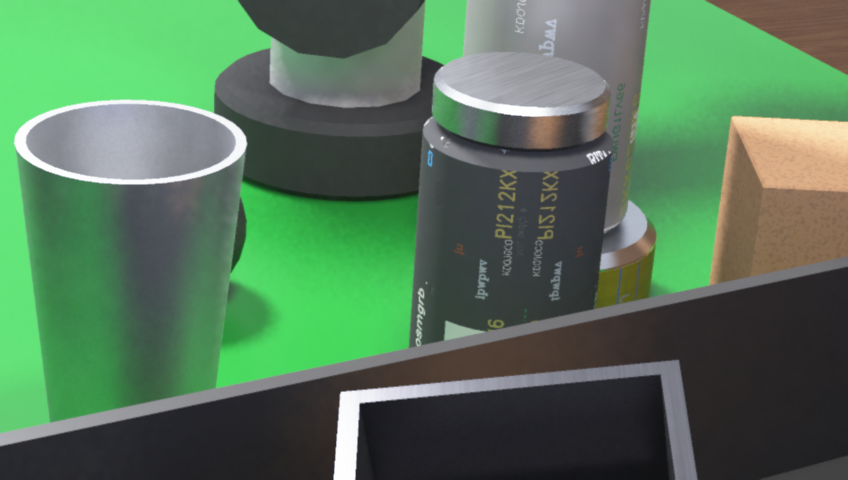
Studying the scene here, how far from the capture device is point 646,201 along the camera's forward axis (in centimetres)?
85.0

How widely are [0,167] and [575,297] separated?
30.6 centimetres

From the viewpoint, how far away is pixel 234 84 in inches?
33.51

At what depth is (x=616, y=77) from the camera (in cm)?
69.3

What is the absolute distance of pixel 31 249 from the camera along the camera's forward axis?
0.578m

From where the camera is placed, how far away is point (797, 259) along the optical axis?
683 millimetres

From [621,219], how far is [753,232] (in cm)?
6.0

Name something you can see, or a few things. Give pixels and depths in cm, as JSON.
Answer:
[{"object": "cup", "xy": [129, 248], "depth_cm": 55.8}]

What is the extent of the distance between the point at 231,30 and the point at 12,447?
0.567m

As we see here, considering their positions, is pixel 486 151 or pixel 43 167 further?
pixel 486 151

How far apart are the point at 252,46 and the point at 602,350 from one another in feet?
1.552

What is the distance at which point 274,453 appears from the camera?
1.735 ft

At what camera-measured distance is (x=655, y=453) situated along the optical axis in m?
0.508

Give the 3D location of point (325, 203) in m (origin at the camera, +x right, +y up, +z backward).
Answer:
(-0.042, 0.015, -0.826)

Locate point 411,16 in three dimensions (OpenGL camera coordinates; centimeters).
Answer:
(-0.5, 9.1, -79.6)

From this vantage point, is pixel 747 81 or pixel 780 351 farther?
pixel 747 81

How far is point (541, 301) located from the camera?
0.639 meters
